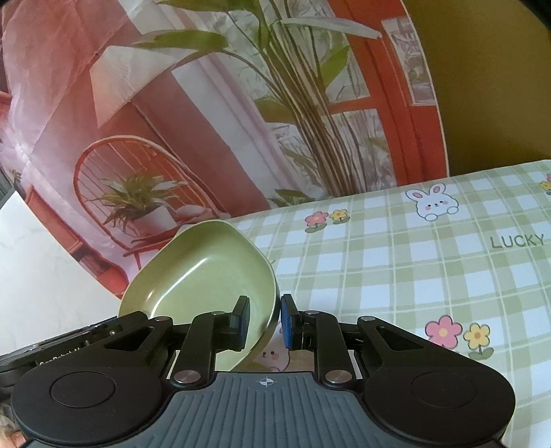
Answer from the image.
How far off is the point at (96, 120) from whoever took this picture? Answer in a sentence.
From where the picture was taken, the point at (96, 120) is about 43.7 cm away.
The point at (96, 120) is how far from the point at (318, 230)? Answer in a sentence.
The point at (318, 230) and the point at (96, 120) are 52.6 cm apart.
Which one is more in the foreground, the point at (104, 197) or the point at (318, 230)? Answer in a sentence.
Of the point at (318, 230) and the point at (104, 197), the one nearer the lens is the point at (318, 230).
